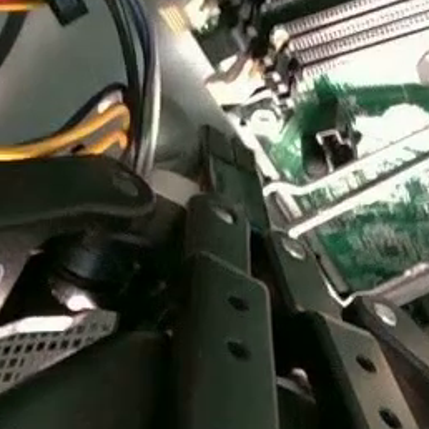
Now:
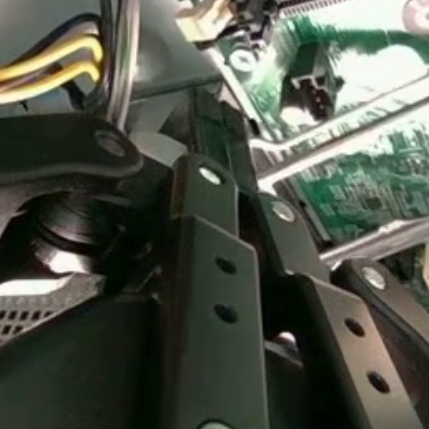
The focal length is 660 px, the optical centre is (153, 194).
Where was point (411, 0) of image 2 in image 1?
[427, 55]
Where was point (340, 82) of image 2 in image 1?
[358, 135]
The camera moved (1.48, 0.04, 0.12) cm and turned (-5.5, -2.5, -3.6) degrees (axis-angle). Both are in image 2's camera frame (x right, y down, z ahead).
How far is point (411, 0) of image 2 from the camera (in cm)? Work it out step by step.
In image 1: (427, 55)
Lens distortion: small
Corrected for the turn = (427, 55) rotated by (5.5, 2.5, 3.6) degrees = (479, 3)
Parallax in x = 479 - 411 = 68 px
Pixels from centre = 479 - 153 = 326 px
Depth = (focal length * move right - pixels from centre * move ahead) / parallax = (660 * 1.48 - 326 * 0.12) / 68 = (976.8 - 39.12) / 68 = 937.68 / 68 = 13.8 cm
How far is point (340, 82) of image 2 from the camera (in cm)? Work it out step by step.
In image 1: (358, 135)
Lens distortion: small
Corrected for the turn = (358, 135) rotated by (5.5, 2.5, 3.6) degrees = (398, 83)
Parallax in x = 398 - 340 = 58 px
Pixels from centre = 398 - 153 = 245 px
Depth = (focal length * move right - pixels from centre * move ahead) / parallax = (660 * 1.48 - 245 * 0.12) / 58 = (976.8 - 29.4) / 58 = 947.4 / 58 = 16.3 cm
